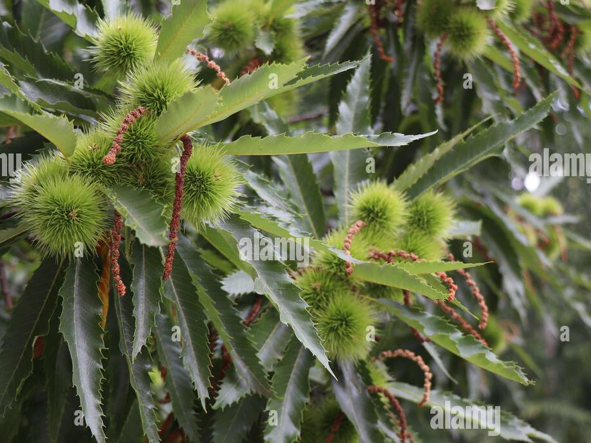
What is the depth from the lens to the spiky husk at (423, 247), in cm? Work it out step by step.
Edges: (401, 237), (446, 255)
True size parallel to the image plane: about 2.7 cm
Apparent size = sqrt((446 - 401)^2 + (255 - 237)^2) = 48 px
Focal length: about 1610 px
Depth = focal length * true size / apparent size = 1610 * 2.7 / 48 = 90.6 cm
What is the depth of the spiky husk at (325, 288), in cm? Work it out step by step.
Edges: (306, 303), (345, 276)
True size parallel to the image plane: about 2.6 cm
Apparent size = sqrt((345 - 306)^2 + (303 - 276)^2) = 47 px
Depth = focal length * true size / apparent size = 1610 * 2.6 / 47 = 89.1 cm
